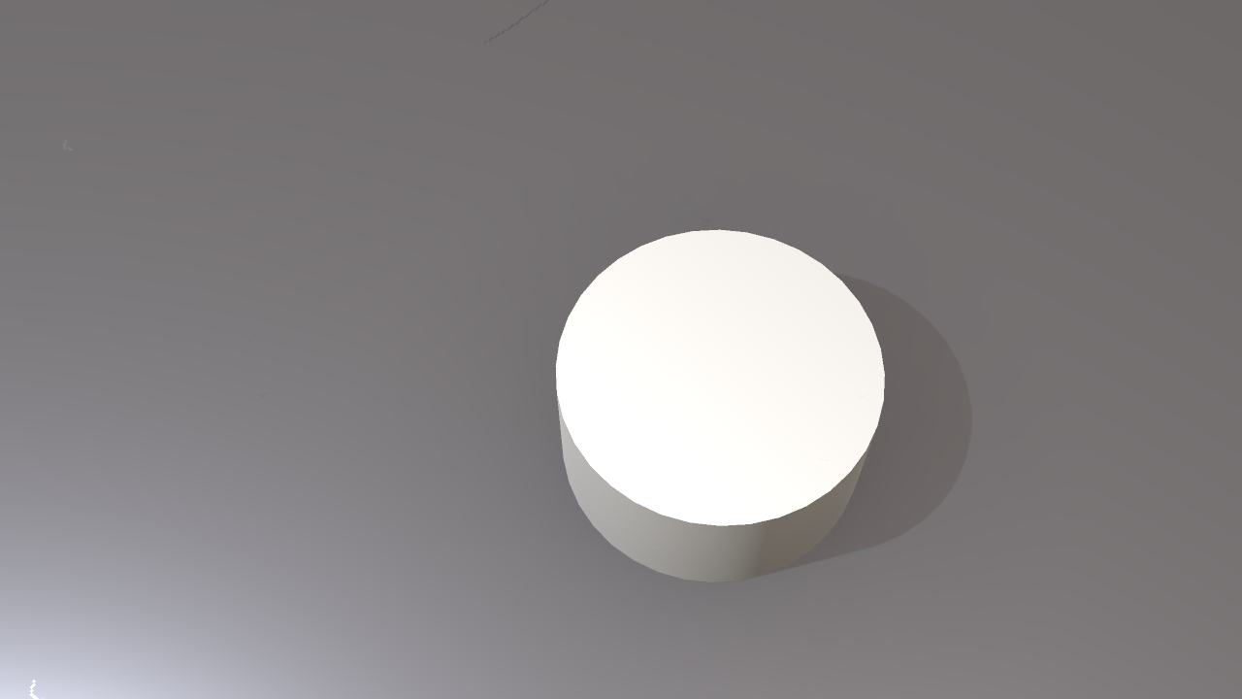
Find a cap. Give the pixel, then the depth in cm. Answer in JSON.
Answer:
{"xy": [717, 403], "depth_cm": 23.5}

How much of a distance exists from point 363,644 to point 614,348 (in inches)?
2.54

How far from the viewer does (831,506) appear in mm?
238

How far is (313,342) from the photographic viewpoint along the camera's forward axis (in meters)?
0.271

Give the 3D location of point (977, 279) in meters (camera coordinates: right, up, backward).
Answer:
(0.066, 0.013, -0.276)

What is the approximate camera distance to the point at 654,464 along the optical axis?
0.230m

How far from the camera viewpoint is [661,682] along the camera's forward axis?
0.795 feet

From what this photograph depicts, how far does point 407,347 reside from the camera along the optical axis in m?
0.270

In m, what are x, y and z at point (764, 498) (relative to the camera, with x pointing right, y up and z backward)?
(0.022, -0.023, -0.227)

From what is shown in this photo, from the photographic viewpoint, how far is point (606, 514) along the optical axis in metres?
0.242

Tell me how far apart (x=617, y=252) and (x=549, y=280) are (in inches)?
0.55

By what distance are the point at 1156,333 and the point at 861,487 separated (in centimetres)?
6.3

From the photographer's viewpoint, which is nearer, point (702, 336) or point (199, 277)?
point (702, 336)

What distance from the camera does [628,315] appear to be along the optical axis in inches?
9.52

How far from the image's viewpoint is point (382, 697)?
0.792 ft

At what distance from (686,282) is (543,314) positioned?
3.8 cm

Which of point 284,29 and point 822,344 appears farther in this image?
point 284,29

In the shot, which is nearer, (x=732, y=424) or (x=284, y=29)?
(x=732, y=424)
